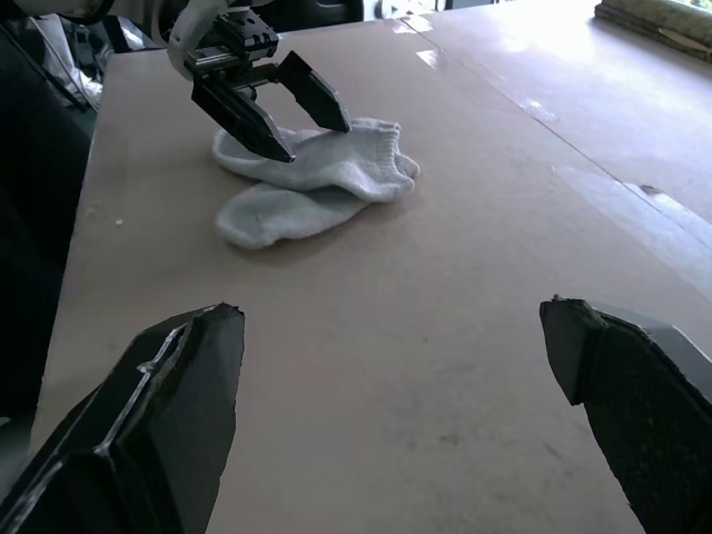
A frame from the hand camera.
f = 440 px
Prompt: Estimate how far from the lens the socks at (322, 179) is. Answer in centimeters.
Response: 30.7 centimeters

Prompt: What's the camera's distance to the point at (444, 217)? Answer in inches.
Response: 12.0 inches

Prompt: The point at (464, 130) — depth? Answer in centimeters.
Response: 39.9 centimeters

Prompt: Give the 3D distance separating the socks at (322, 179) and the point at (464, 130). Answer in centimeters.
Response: 16.6 centimeters

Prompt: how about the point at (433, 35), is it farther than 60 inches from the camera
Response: No

